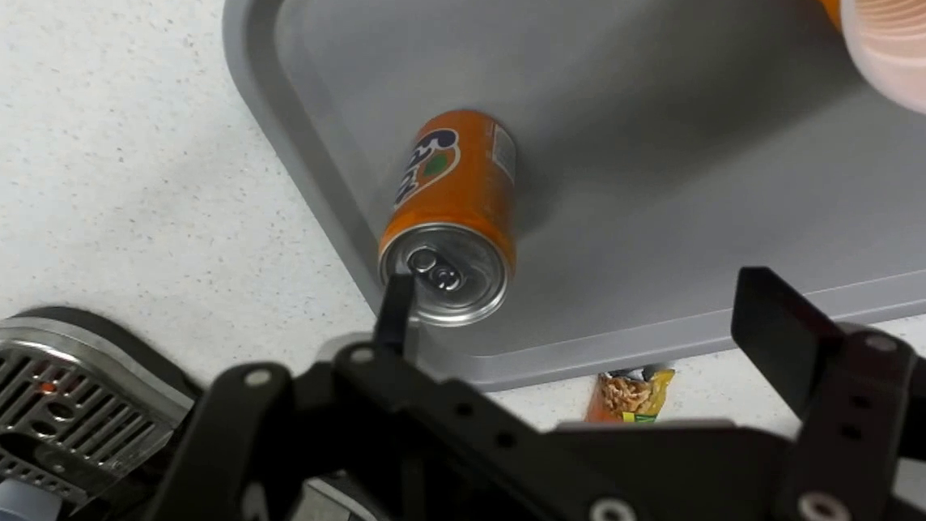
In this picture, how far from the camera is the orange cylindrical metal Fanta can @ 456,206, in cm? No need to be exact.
23 cm or so.

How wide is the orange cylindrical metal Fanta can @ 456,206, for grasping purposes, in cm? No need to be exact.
About 5 cm.

